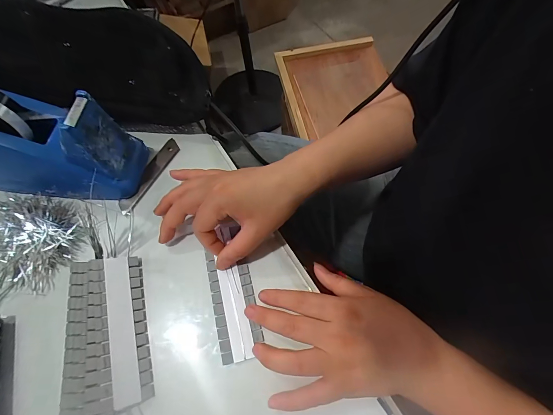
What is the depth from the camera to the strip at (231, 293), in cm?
28.3
